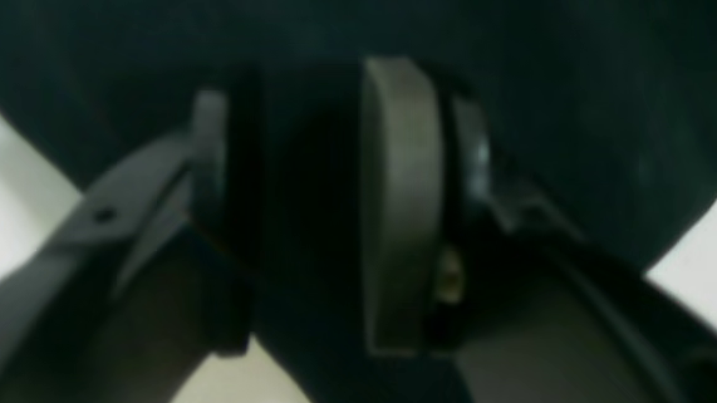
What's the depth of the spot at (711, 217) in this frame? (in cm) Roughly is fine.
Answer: 18 centimetres
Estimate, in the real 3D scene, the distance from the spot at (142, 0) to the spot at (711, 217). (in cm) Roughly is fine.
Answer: 15 centimetres
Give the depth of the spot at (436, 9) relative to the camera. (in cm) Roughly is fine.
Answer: 15 centimetres
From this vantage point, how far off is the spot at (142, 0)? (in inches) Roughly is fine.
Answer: 5 inches
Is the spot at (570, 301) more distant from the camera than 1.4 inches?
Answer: yes
